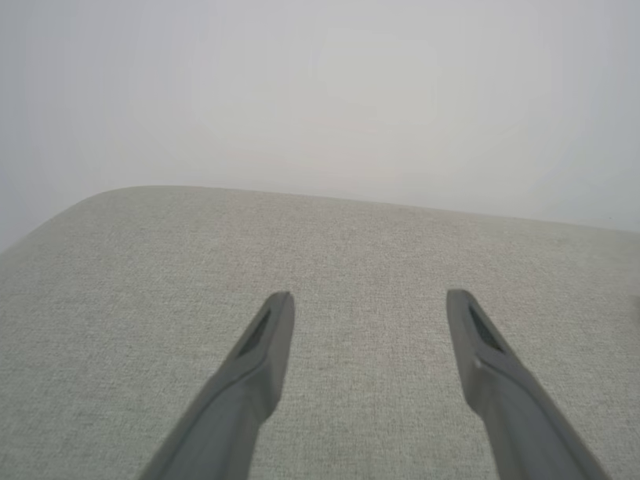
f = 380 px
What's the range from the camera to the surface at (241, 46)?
It's roughly 62.2 cm from the lens.
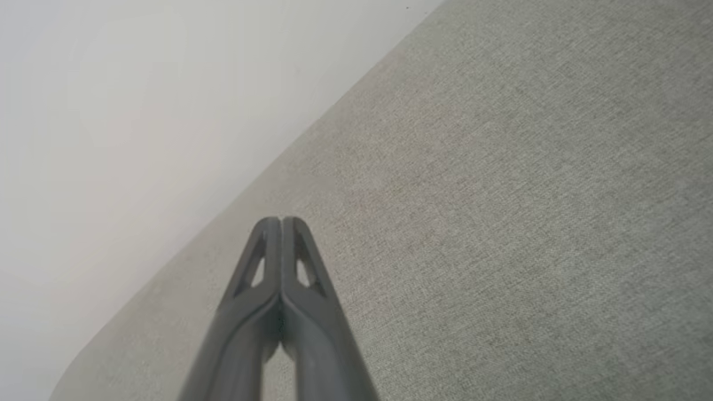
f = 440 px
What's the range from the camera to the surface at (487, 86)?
It's roughly 28.9 cm from the lens.
